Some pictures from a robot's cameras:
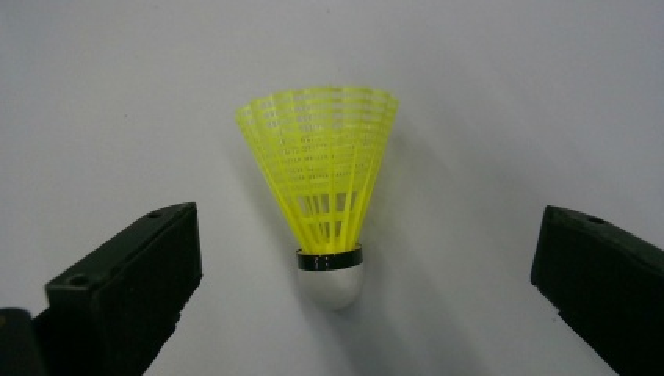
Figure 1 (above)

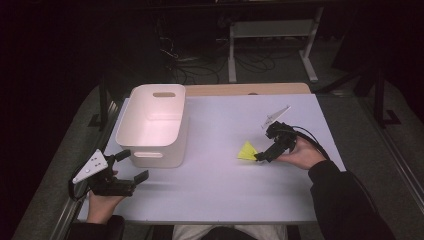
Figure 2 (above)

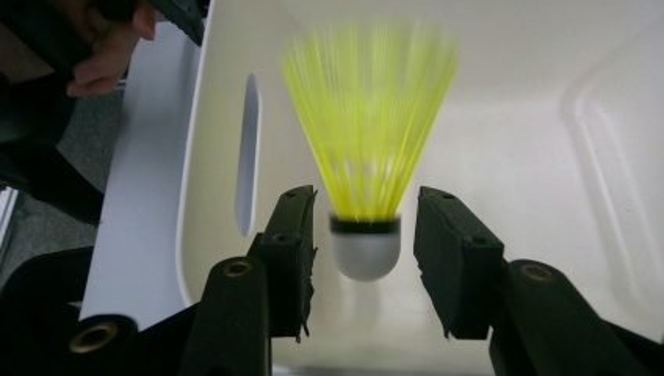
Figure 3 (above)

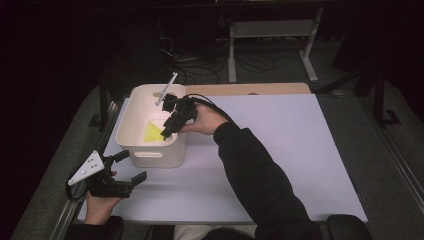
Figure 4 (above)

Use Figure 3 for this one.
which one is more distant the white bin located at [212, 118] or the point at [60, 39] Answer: The point at [60, 39] is more distant.
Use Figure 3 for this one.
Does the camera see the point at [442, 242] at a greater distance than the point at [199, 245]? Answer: no
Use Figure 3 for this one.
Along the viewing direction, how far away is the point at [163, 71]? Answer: Approximately 31.4 centimeters.
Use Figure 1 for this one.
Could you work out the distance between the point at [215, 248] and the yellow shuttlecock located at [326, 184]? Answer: I'd say 6.9 centimeters.
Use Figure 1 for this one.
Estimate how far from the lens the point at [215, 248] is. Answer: The camera is 15.5 centimeters from the point at [215, 248].
